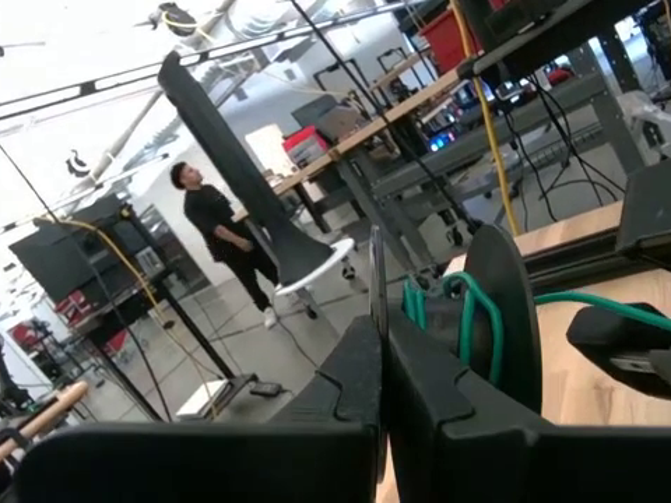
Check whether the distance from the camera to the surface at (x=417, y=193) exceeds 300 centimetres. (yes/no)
No
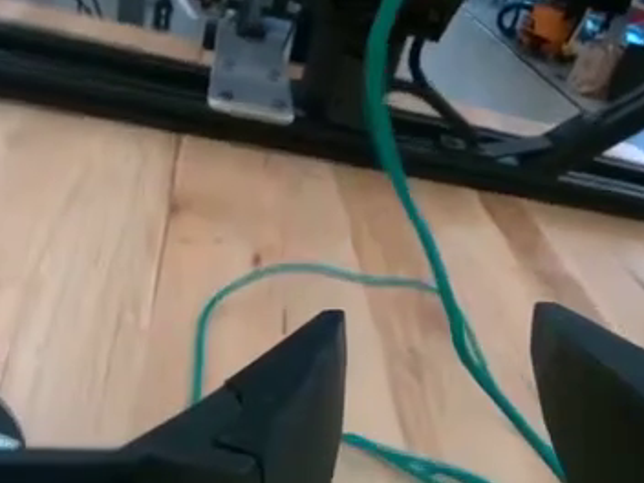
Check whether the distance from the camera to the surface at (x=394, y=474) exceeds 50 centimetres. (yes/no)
No
